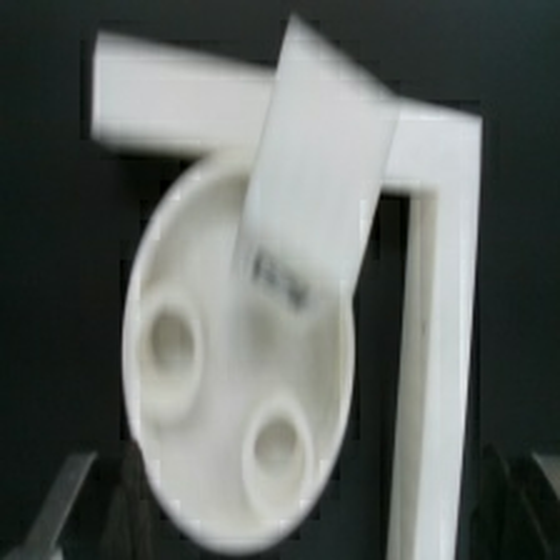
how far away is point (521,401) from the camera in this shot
0.223 meters
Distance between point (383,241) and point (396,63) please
0.053 meters
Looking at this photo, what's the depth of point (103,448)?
0.196 meters
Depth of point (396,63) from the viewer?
0.208 meters
